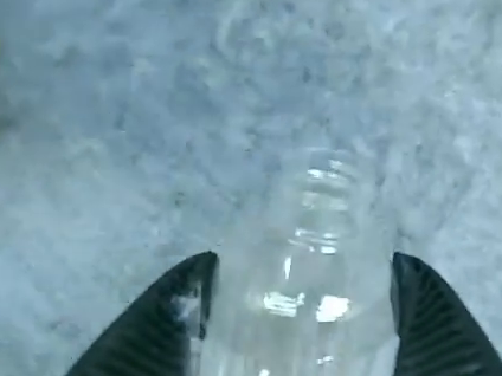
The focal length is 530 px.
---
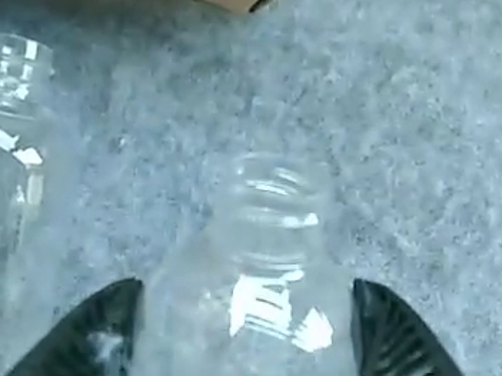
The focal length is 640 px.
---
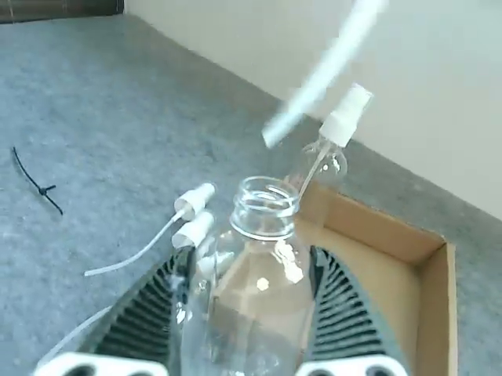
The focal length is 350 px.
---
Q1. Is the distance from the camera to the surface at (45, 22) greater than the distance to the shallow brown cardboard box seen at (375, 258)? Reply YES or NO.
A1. YES.

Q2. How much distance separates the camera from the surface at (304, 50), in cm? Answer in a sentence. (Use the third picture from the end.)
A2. The distance between the lens and the surface at (304, 50) is 11.6 centimeters.

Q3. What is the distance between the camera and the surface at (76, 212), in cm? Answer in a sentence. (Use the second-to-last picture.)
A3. The estimated depth of the surface at (76, 212) from the camera is 19.1 centimeters.

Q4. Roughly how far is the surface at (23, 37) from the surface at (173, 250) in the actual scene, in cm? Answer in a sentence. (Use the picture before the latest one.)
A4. The direct distance between the surface at (23, 37) and the surface at (173, 250) works out to 7.6 centimeters.

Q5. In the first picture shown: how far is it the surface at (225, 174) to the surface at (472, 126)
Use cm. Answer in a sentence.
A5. Going straight from the surface at (225, 174) to the surface at (472, 126) covers 6.0 centimeters.

